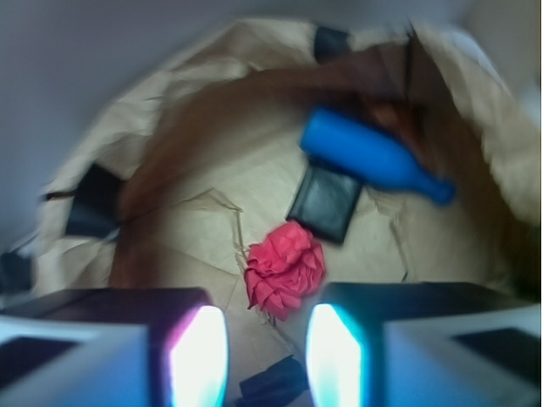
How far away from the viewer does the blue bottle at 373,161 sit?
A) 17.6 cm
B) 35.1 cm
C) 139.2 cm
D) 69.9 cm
A)
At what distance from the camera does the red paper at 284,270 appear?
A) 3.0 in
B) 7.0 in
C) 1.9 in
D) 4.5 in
B)
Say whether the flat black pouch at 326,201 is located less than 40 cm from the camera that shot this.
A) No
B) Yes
B)
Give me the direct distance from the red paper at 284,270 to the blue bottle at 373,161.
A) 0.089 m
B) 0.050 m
A)
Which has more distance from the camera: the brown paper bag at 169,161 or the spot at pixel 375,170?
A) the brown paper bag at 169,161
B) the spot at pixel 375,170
A)
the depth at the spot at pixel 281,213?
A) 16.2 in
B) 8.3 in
B)
